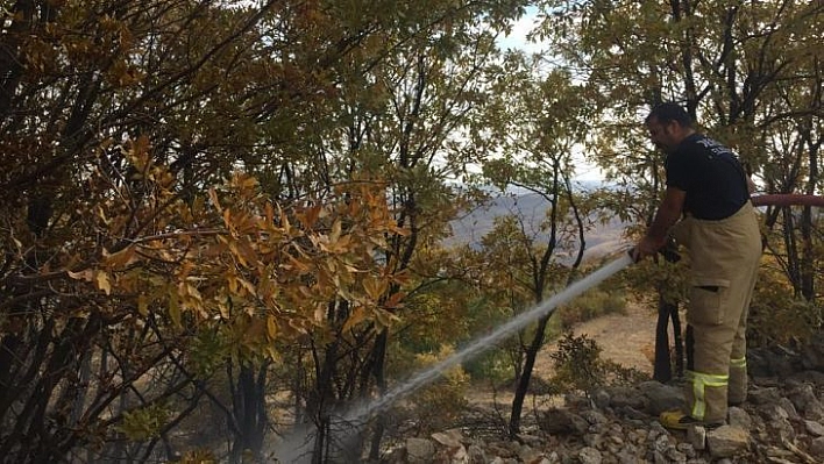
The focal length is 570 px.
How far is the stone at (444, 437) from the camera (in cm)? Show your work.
Edges: (431, 438), (462, 434)
Physical span ≈ 21.4 cm
Span in the image = sqrt((462 - 431)^2 + (438 - 434)^2) = 31 px
Distance from the camera = focal length * physical span / span in the image = 570 * 21.4 / 31 = 393.5 cm
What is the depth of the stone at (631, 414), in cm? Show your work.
Edges: (617, 409), (648, 417)
Physical span ≈ 24.4 cm
Span in the image = sqrt((648 - 617)^2 + (417 - 409)^2) = 32 px
Distance from the camera = focal length * physical span / span in the image = 570 * 24.4 / 32 = 434.6 cm
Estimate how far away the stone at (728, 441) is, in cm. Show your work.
Edges: (707, 441), (750, 441)
Physical span ≈ 26.4 cm
Span in the image = 750 - 707 = 43 px
Distance from the camera = focal length * physical span / span in the image = 570 * 26.4 / 43 = 350.0 cm
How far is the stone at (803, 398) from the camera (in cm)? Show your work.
Edges: (798, 384), (818, 412)
Physical span ≈ 26.1 cm
Span in the image = sqrt((818 - 798)^2 + (412 - 384)^2) = 34 px
Distance from the camera = focal length * physical span / span in the image = 570 * 26.1 / 34 = 437.6 cm
